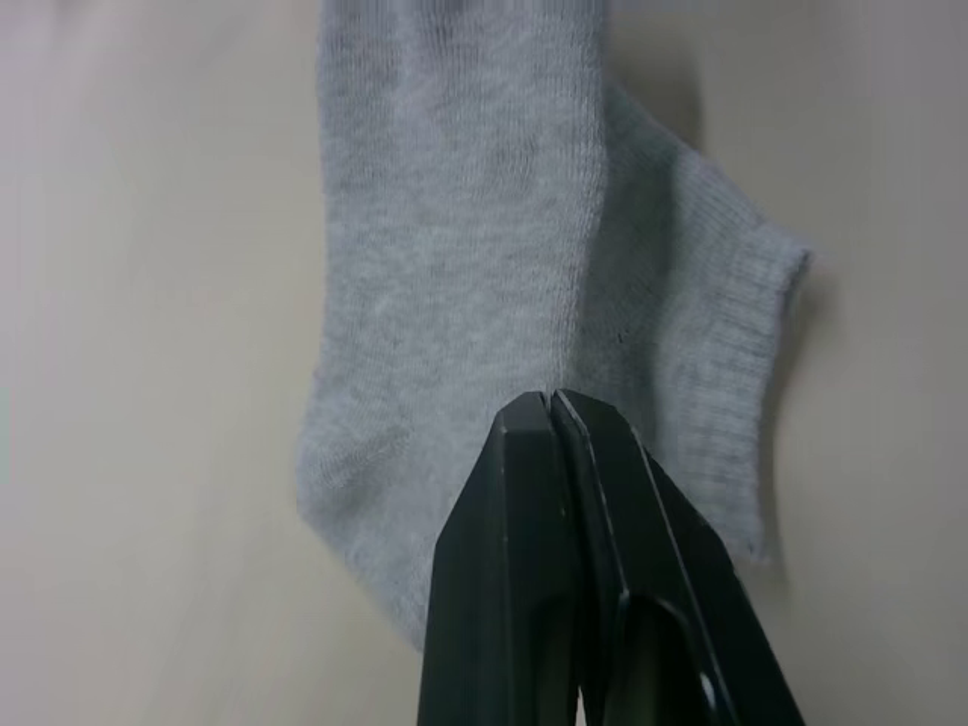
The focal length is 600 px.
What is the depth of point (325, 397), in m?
0.149
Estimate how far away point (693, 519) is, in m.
0.065
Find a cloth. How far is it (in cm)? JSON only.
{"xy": [530, 238], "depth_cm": 11.8}
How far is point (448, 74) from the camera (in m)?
0.137
